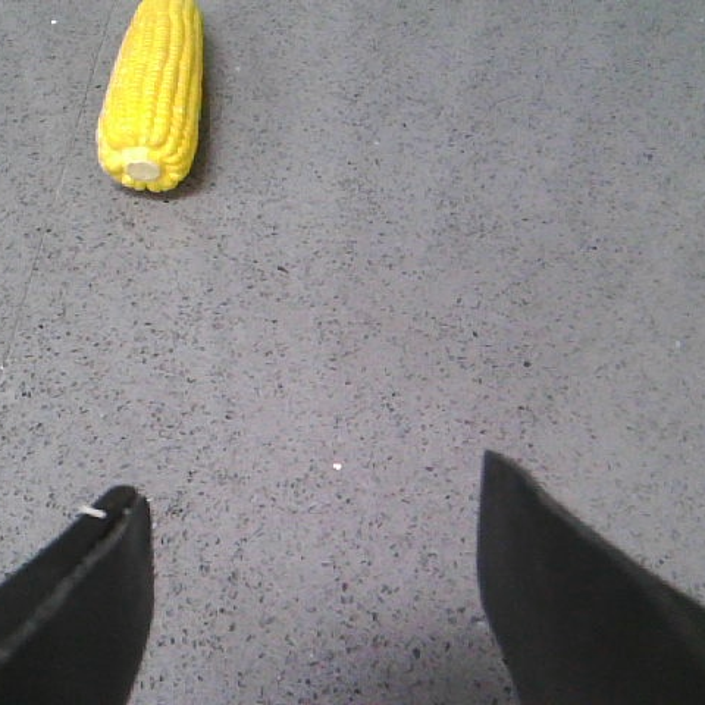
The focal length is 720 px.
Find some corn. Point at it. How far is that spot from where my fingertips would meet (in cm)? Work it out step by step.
Where the fingertips would meet: at (323, 533), depth ~ 11.7 cm
Corn: at (149, 124), depth ~ 36.7 cm
Ahead = object depth - fingertip depth = 36.7 - 11.7 = 25.0 cm
Right of the fingertips ~ -8.2 cm
Down from the fingertips ~ -13.9 cm
Straight-line distance = sqrt(ahead**2 + right**2 + down**2) = sqrt(25.0**2 + (-8.2)**2 + (-13.9)**2) = 29.8 cm
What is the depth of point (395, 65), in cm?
47.3
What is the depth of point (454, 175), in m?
0.410
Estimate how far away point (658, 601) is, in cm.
7.7
